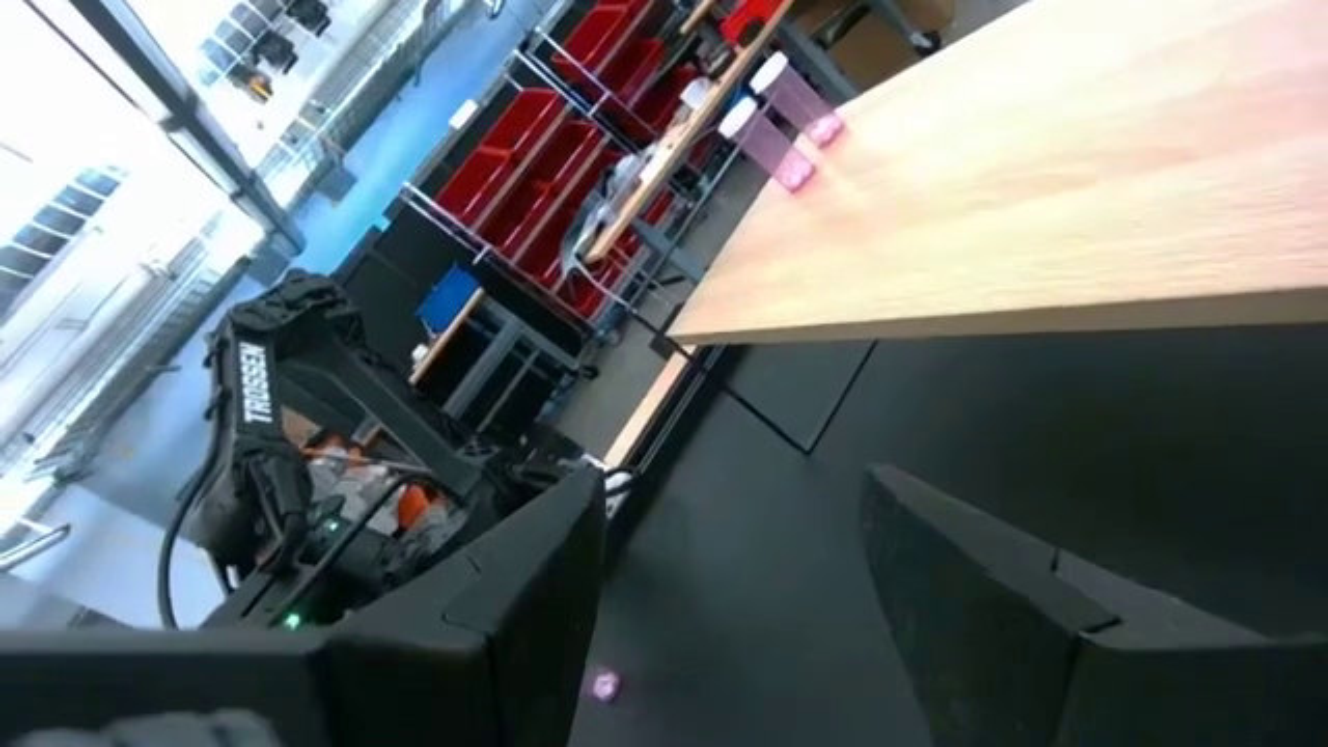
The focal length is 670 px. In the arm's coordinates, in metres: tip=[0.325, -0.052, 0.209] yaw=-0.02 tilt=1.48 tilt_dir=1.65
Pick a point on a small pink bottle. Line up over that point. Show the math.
Small pink bottle: pixel (743, 125)
Spot straight below the gripper: below the picture
Error right in the picture ≈ 0.031 m
Error up in the picture ≈ 0.349 m
Picture right, in the arm's axes = (cos(yaw), sin(yaw)) = (cos(-0.02), sin(-0.02)) = (1.000, -0.020)
Picture up, in the arm's axes = (-sin(yaw), cos(yaw)) = (0.020, 1.000)
Move = error right * picture right + error up * picture up = 0.031 * (1.000, -0.020) + 0.349 * (0.020, 1.000) = (0.038, 0.348) m
Target = tip + move = (0.325, -0.052) + (0.038, 0.348) = (0.363, 0.296) m
Distance to move = sqrt(0.038^2 + 0.348^2) = 0.350 m
Lined up to begin with (within 0.02 m)? 0.350 >= 0.02, so no
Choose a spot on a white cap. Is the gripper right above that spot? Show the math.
White cap: pixel (777, 63)
Spot straight below the gripper: below the picture
Error right in the picture ≈ 0.071 m
Error up in the picture ≈ 0.372 m
Picture right, in the arm's axes = (cos(yaw), sin(yaw)) = (cos(-0.02), sin(-0.02)) = (1.000, -0.020)
Picture up, in the arm's axes = (-sin(yaw), cos(yaw)) = (0.020, 1.000)
Move = error right * picture right + error up * picture up = 0.071 * (1.000, -0.020) + 0.372 * (0.020, 1.000) = (0.078, 0.371) m
Target = tip + move = (0.325, -0.052) + (0.078, 0.371) = (0.403, 0.319) m
Distance to move = sqrt(0.078^2 + 0.371^2) = 0.379 m
Lined up (within 0.02 m)? 0.379 >= 0.02, so no
